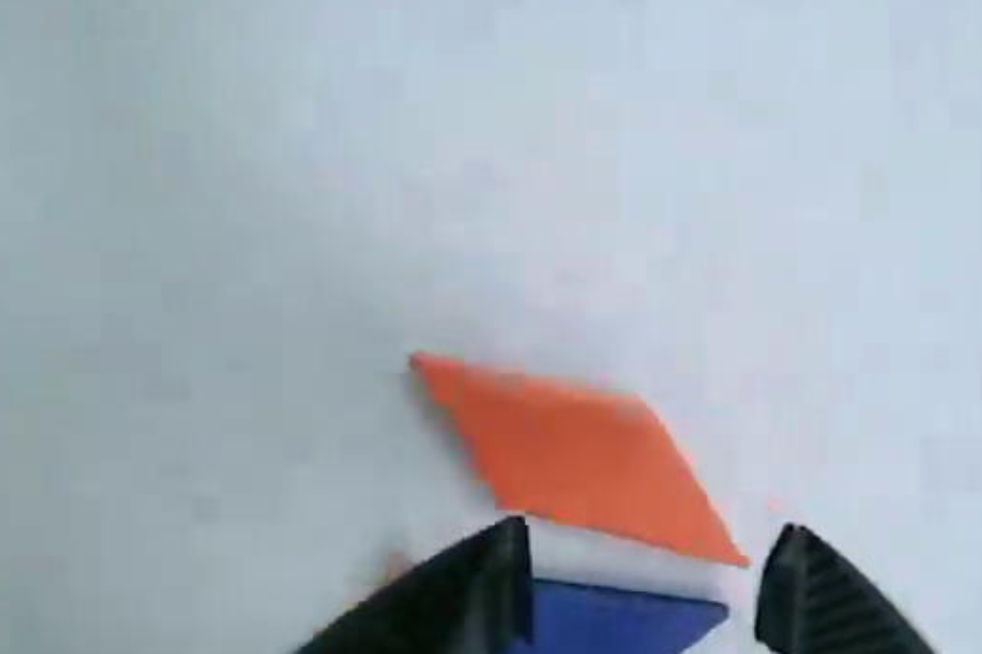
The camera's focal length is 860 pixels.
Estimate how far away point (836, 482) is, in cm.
18.4
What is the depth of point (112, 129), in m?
0.183
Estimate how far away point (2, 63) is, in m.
0.183
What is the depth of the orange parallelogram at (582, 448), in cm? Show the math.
Actual span ≈ 3.0 cm
Endpoints: (564, 523), (597, 391)
Span in pixels = √((597 − 564)² + (523 − 391)²) = 136 px
Distance from the camera = focal length × actual span ÷ span in pixels = 860 × 3.0 ÷ 136 = 19.0 cm
